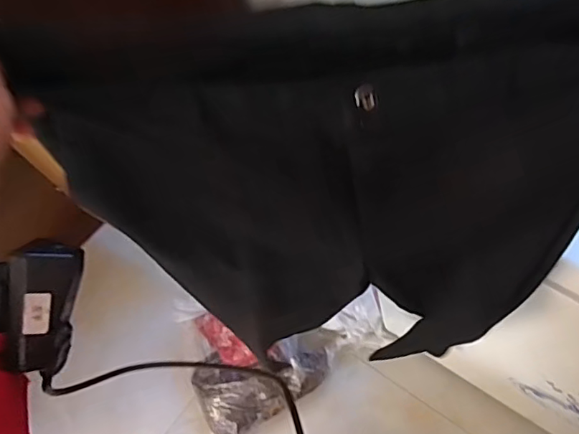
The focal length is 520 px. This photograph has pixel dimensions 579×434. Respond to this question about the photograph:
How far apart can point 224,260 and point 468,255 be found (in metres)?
0.277

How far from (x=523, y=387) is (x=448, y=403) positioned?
30.0 centimetres

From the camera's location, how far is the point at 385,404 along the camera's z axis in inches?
55.43

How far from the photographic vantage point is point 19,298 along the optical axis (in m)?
0.309

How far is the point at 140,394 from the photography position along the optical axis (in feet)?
5.293

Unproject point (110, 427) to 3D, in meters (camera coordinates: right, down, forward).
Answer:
(-0.477, 0.586, 1.529)

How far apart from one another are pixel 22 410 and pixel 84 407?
4.165ft

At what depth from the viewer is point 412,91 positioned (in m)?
0.336

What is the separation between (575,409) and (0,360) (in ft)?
3.368

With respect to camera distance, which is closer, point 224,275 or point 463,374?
point 224,275

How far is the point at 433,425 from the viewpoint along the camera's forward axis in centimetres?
135.6

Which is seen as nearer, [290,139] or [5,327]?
[5,327]

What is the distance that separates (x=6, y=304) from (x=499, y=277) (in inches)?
20.14

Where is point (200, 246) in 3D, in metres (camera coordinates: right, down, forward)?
(-0.082, 0.030, 0.534)

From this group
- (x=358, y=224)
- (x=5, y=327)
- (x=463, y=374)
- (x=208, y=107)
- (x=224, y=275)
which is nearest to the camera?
(x=5, y=327)

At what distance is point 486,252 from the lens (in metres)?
0.577

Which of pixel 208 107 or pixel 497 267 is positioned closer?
pixel 208 107

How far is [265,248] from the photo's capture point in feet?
1.766

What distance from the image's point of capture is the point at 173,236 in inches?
20.38

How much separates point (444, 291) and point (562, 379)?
0.419m

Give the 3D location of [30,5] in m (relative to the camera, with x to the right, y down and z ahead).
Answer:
(-0.579, -0.485, 1.365)

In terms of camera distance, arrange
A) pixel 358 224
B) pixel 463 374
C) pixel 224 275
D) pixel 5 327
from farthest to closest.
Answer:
pixel 463 374 → pixel 224 275 → pixel 358 224 → pixel 5 327

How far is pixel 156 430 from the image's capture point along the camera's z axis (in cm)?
160.7
